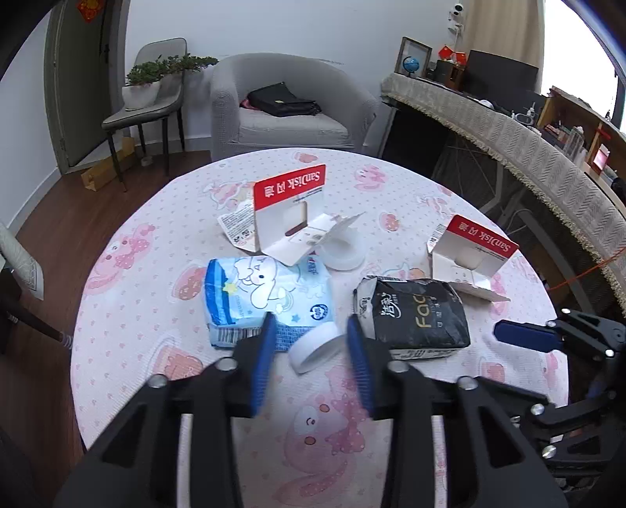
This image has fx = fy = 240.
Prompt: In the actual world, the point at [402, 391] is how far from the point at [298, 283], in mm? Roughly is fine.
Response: I get 91 millimeters.

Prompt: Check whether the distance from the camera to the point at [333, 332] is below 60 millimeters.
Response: Nope.

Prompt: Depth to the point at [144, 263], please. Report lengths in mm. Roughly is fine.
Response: Roughly 149 millimeters from the viewpoint.

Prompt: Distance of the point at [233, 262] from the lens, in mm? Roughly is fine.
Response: Looks like 144 millimeters.

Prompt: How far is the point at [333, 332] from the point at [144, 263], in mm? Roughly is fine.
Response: 143 millimeters

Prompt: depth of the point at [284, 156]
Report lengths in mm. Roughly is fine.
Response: 290 millimeters.

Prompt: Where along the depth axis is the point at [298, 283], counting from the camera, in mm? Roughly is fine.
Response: 143 millimeters or so.

